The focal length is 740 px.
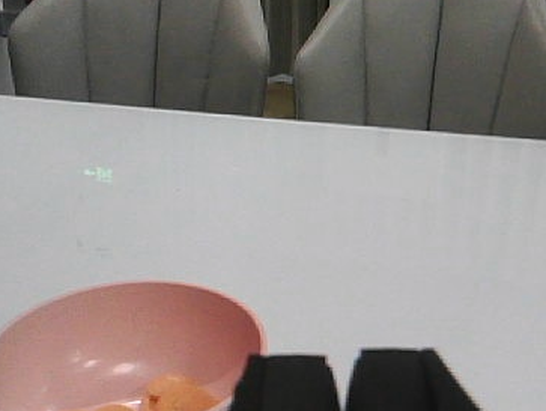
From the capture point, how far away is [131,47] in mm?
1476

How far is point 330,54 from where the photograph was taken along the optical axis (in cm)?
129.5

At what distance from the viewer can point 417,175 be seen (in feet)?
2.508

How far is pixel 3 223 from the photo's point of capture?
2.080 ft

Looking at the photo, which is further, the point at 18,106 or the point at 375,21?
the point at 375,21

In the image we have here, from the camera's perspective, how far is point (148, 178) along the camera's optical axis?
2.418 feet

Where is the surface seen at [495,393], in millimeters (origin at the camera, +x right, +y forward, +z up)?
(131, 429, -110)

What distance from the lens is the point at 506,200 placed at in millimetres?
705

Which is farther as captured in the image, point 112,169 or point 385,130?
point 385,130

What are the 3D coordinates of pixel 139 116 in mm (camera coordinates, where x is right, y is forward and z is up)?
(-164, 928, 109)

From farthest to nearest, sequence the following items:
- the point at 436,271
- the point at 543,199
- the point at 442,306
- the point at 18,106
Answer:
1. the point at 18,106
2. the point at 543,199
3. the point at 436,271
4. the point at 442,306

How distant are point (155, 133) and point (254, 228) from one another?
28.0 cm

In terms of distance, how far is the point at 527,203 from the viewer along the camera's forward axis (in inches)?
27.49

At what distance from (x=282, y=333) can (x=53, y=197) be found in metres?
0.301

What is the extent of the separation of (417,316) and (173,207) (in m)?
0.264

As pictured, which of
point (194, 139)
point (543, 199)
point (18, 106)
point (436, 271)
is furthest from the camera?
point (18, 106)

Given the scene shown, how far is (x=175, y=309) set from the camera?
0.429 m

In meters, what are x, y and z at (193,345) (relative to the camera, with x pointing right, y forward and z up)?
(-0.045, 0.426, -0.080)

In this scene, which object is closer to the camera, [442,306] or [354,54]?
[442,306]

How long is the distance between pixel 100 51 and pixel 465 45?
2.292 feet

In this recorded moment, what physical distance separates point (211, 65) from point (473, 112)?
1.628 ft

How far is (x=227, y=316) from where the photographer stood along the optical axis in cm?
41.7

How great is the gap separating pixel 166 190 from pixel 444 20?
0.818m
